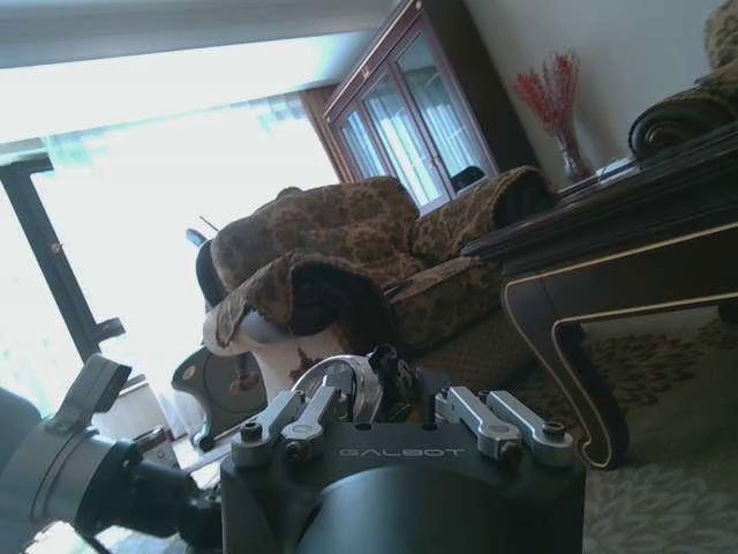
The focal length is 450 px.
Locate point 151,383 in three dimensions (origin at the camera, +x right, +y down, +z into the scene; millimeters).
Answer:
(-1602, 782, 3411)

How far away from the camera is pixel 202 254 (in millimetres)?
1881

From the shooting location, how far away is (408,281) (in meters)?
1.43

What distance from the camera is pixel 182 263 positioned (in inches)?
142.97

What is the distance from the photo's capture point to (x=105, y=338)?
3392 millimetres

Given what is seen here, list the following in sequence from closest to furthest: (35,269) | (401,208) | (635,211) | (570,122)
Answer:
(635,211) < (401,208) < (570,122) < (35,269)

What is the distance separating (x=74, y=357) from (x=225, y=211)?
1586mm

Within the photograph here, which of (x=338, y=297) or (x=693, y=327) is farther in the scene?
(x=693, y=327)

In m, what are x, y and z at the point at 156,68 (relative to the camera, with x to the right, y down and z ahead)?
(-1.374, -1.412, 2.979)

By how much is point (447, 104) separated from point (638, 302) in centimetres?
268.0

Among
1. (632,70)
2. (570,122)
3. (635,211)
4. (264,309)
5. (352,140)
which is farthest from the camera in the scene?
(352,140)

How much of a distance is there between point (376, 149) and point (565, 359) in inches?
126.58

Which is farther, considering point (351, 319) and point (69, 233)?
point (69, 233)

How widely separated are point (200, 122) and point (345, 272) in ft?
10.64

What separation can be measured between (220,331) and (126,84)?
240.3 cm

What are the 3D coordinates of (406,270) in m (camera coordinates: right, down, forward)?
(0.174, -0.040, 1.806)

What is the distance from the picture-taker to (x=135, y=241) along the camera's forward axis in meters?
3.52

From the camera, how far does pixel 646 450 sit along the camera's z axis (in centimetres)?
88.4

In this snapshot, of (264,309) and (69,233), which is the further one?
(69,233)

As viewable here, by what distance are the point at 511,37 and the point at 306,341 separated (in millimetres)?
2724

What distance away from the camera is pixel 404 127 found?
3.51 metres

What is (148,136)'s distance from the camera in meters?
3.66

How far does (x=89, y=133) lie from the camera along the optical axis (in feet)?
11.46
